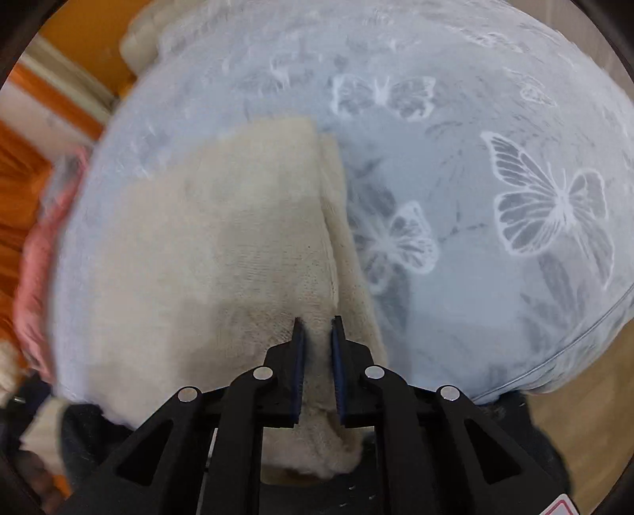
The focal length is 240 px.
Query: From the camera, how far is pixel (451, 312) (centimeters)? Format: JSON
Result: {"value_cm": 13.5}
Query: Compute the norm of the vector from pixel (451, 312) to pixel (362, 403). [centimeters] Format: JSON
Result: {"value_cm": 9.6}
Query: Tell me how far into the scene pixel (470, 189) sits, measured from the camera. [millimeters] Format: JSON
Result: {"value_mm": 149}
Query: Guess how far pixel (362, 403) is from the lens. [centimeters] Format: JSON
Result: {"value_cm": 6.9}
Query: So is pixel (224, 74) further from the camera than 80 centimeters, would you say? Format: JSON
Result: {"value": false}
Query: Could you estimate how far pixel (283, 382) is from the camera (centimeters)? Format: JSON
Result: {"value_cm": 7.8}
